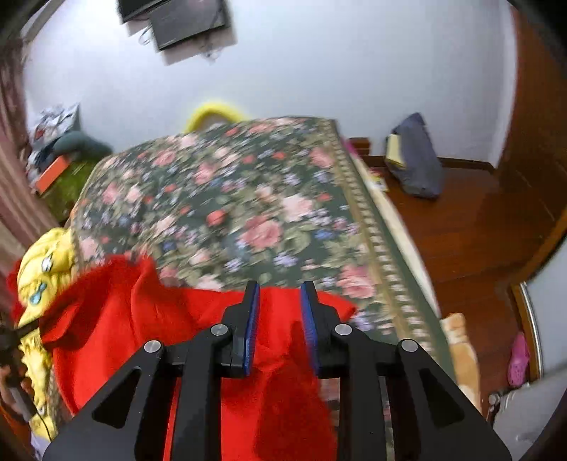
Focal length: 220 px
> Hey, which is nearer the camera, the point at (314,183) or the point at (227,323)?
That would be the point at (227,323).
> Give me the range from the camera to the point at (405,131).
Roughly 93.9 centimeters from the viewpoint.
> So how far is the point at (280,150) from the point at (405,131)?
About 93.8 centimeters.
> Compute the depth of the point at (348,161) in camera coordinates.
Approximately 45.7 centimeters.
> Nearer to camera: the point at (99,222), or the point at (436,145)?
The point at (99,222) is closer to the camera.
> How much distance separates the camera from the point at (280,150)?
Approximately 43.2 centimeters.
